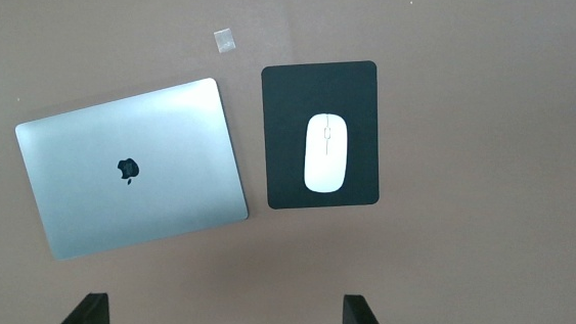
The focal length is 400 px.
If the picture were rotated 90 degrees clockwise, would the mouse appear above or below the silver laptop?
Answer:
Below.
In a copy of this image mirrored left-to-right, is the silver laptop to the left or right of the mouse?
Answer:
Right.
